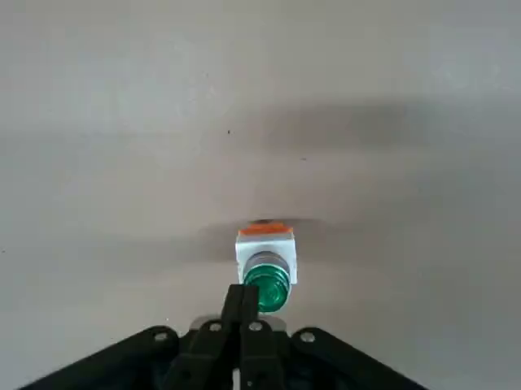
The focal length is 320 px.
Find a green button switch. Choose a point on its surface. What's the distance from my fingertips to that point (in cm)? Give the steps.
Where the fingertips would meet: pixel (245, 301), depth ≈ 15.6 cm
Green button switch: pixel (272, 279), depth ≈ 16.4 cm
Forward = object depth - fingertip depth = 16.4 - 15.6 = 0.8 cm
Right of the fingertips ≈ 1.4 cm
Down from the fingertips ≈ -0.9 cm
Straight-line distance = sqrt(forward^2 + right^2 + down^2) = sqrt(0.8^2 + 1.4^2 + (-0.9)^2) = 1.8 cm
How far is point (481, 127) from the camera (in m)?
0.215
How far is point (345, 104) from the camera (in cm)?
21.2
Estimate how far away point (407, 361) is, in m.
0.264
